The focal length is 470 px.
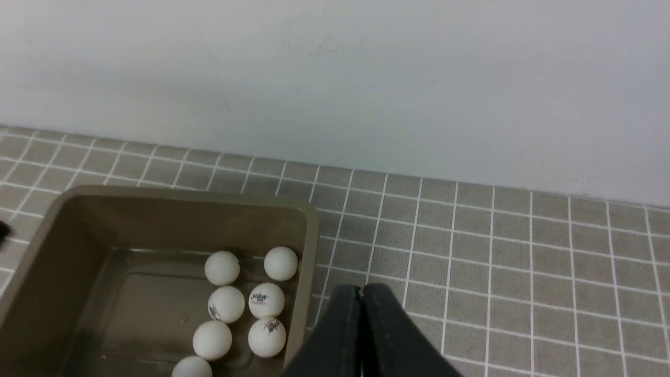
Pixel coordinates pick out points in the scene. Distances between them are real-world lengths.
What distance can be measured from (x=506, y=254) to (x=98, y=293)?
49.8 cm

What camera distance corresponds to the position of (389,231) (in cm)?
61.5

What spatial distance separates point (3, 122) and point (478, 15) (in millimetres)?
696

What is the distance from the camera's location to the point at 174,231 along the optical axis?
1.850ft

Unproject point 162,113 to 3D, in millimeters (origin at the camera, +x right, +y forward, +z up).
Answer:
(-238, 620, 108)

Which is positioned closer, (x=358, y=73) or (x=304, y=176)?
(x=358, y=73)

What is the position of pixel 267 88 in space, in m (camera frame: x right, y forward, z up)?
(-0.089, 0.541, 0.124)

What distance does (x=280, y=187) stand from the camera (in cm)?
66.2

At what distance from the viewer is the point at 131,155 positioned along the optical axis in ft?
2.322

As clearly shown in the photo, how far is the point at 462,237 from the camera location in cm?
60.6

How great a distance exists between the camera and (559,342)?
52.7 cm

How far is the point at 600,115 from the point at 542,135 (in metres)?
0.063

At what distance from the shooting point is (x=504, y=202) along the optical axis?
0.633 m

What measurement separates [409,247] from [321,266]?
114 millimetres

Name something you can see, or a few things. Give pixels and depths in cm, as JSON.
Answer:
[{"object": "box", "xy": [313, 231], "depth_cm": 49.1}]

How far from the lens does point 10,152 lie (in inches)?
28.36
